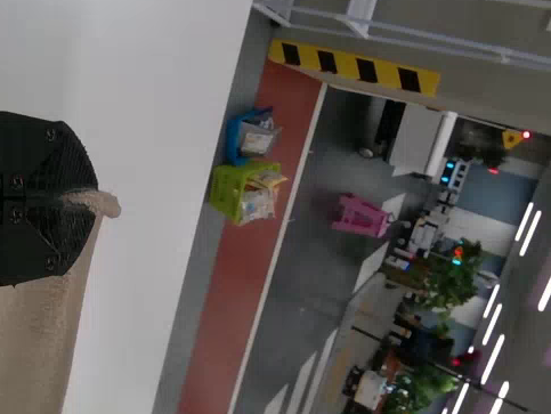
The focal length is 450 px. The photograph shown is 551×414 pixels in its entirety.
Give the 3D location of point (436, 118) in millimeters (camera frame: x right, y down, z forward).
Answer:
(1350, -753, 3851)

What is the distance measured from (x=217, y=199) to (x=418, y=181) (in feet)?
25.52

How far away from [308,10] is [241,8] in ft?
4.30

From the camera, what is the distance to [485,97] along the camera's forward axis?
1.80m

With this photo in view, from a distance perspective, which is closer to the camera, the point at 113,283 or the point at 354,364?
the point at 113,283

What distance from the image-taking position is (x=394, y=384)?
11.46m

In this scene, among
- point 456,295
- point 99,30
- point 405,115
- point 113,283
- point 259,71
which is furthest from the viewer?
point 456,295

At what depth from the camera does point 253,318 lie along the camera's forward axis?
3308mm

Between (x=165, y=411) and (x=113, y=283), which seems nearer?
(x=113, y=283)

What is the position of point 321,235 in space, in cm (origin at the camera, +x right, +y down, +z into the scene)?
(41.0, 25.8, 414.1)

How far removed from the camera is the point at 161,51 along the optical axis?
0.38m

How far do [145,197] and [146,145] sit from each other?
5.5 cm

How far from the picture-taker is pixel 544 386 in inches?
238.22

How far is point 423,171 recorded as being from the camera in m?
4.06

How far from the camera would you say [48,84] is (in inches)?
11.61

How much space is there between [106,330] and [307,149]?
107.09 inches

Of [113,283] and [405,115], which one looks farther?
[405,115]

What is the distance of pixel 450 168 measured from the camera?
8331 mm

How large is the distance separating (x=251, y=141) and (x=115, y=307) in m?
1.70

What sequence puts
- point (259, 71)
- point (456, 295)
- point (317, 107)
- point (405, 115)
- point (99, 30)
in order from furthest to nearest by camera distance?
point (456, 295) > point (405, 115) > point (317, 107) > point (259, 71) > point (99, 30)

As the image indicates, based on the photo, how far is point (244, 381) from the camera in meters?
3.62

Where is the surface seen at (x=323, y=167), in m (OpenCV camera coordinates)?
(0.369, -0.313, 3.532)

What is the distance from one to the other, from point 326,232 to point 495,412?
18.426 feet
